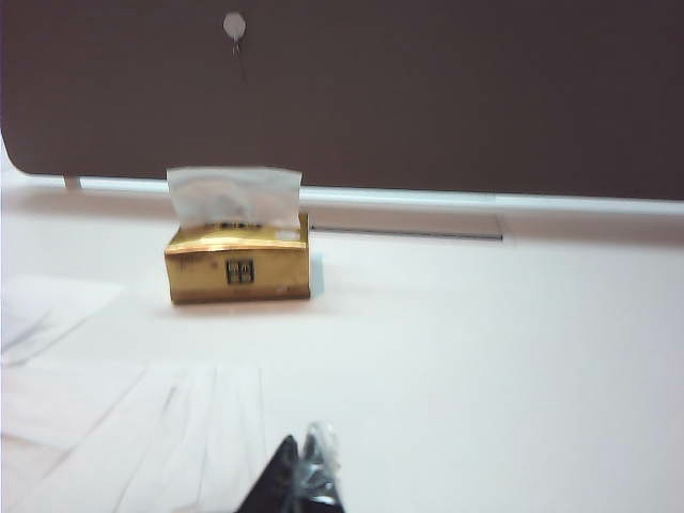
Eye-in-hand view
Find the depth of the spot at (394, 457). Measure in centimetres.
30.3 centimetres
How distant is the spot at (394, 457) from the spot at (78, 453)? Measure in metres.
0.193 metres
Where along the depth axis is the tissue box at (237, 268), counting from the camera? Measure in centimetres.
46.2 centimetres
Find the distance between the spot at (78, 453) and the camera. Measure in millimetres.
297 millimetres
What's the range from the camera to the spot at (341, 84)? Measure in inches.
26.9 inches
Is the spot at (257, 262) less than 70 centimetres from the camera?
yes
